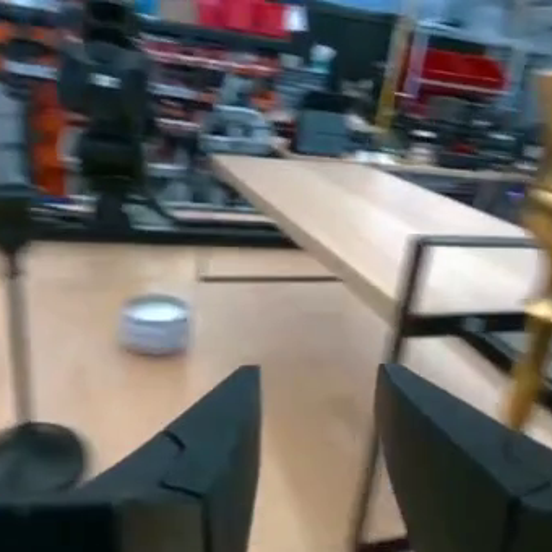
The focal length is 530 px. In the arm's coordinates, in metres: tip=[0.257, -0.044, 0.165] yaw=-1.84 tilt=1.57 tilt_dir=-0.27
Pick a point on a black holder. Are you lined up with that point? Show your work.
Black holder: at (28, 461)
Where the gripper would land, going straight down: below the picture
Gap right in the picture ≈ -0.134 m
Gap up in the picture ≈ 0.156 m
Picture right, in the arm's axes = (cos(yaw), sin(yaw)) = (cos(-1.84), sin(-1.84)) = (-0.266, -0.964)
Picture up, in the arm's axes = (-sin(yaw), cos(yaw)) = (0.964, -0.266)
Move = gap right × picture right + gap up × picture up = -0.134 × (-0.266, -0.964) + 0.156 × (0.964, -0.266) = (0.186, 0.088) m
Goal = tip + move = (0.257, -0.044) + (0.186, 0.088) = (0.443, 0.044) m
Distance to move = √(0.186² + 0.088²) = 0.206 m
Lined up (within 0.02 m)? 0.206 ≥ 0.02, so no
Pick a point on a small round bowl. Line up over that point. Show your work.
Small round bowl: at (155, 319)
Where the gripper would land, going straight down: below the picture
Gap right in the picture ≈ -0.091 m
Gap up in the picture ≈ 0.309 m
Picture right, in the arm's axes = (cos(yaw), sin(yaw)) = (cos(-1.84), sin(-1.84)) = (-0.266, -0.964)
Picture up, in the arm's axes = (-sin(yaw), cos(yaw)) = (0.964, -0.266)
Move = gap right × picture right + gap up × picture up = -0.091 × (-0.266, -0.964) + 0.309 × (0.964, -0.266) = (0.322, 0.006) m
Goal = tip + move = (0.257, -0.044) + (0.322, 0.006) = (0.579, -0.038) m
Distance to move = √(0.322² + 0.006²) = 0.322 m
Already lined up (within 0.02 m)? 0.322 ≥ 0.02, so no
